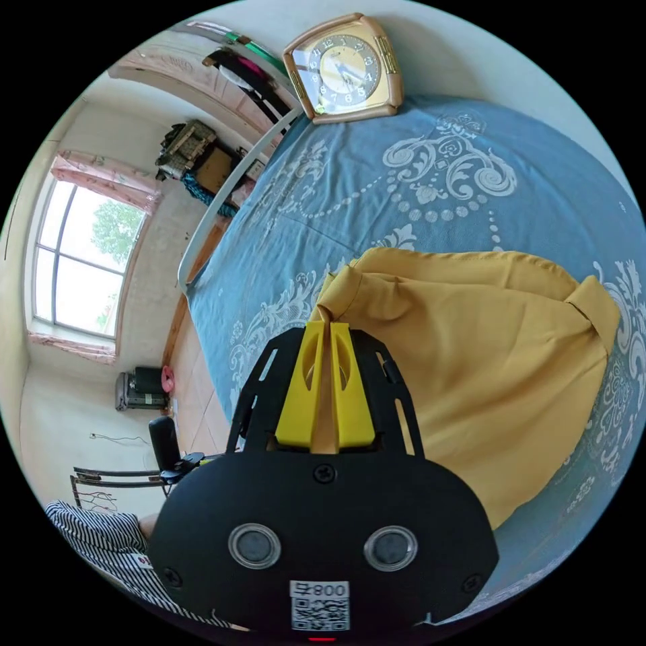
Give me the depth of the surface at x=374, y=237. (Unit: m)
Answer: 0.36 m.
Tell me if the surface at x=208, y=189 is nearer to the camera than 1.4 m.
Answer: No.
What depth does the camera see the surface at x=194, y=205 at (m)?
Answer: 2.44 m.
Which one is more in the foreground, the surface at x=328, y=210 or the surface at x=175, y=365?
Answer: The surface at x=328, y=210.
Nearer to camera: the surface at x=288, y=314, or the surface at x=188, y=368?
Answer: The surface at x=288, y=314.
